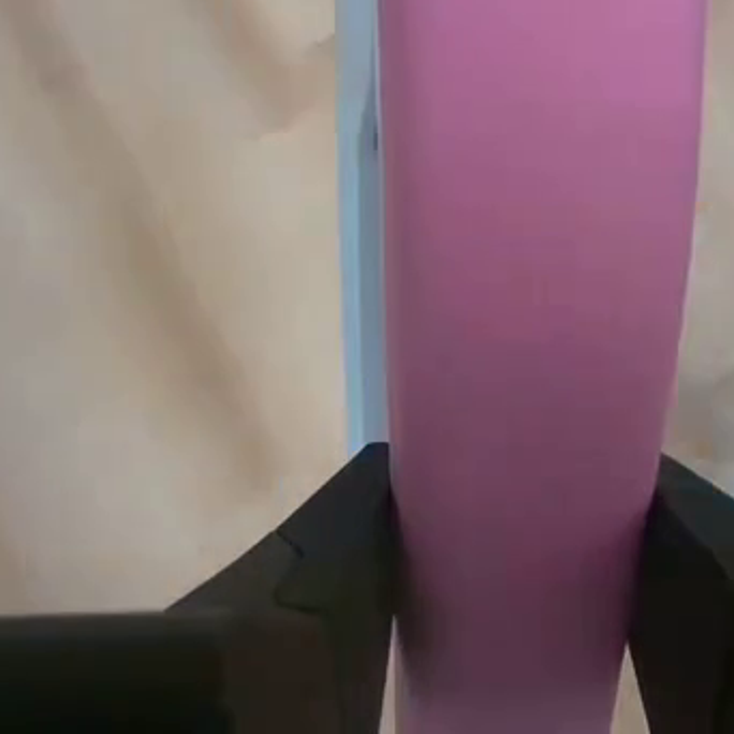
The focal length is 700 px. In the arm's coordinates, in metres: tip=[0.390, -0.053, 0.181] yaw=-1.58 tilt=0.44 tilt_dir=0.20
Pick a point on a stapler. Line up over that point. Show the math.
Stapler: at (535, 284)
Going straight down, the gripper lands at: (500, 471)
Offset right in the picture: about 0.005 m
Offset up in the picture: about 0.024 m
Picture right, in the arm's axes = (cos(yaw), sin(yaw)) = (cos(-1.58), sin(-1.58)) = (-0.009, -1.000)
Picture up, in the arm's axes = (-sin(yaw), cos(yaw)) = (1.000, -0.009)
Move = offset right * picture right + offset up * picture up = 0.005 * (-0.009, -1.000) + 0.024 * (1.000, -0.009) = (0.024, -0.005) m
Goal = tip + move = (0.390, -0.053) + (0.024, -0.005) = (0.414, -0.058) m
Length of the move = sqrt(0.024^2 + (-0.005)^2) = 0.025 m
Lined up before the move (within 0.02 m)? 0.025 >= 0.02, so no
